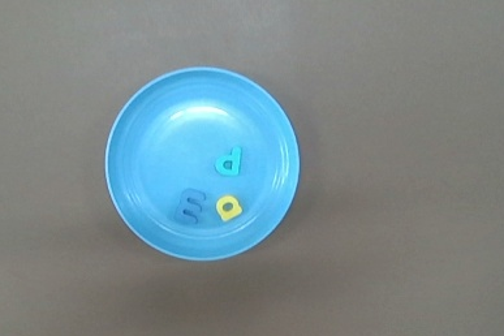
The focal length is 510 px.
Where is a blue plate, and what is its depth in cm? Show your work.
Pixel: (202, 153)
Edge pixels: (106, 164), (298, 164)
Apparent size = 298 - 106 = 192 px
Actual size: about 19.7 cm
Depth = focal length * actual size / apparent size = 510 * 19.7 / 192 = 52.3 cm
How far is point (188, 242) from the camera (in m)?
0.54
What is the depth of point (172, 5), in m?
0.51
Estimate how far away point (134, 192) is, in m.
0.53
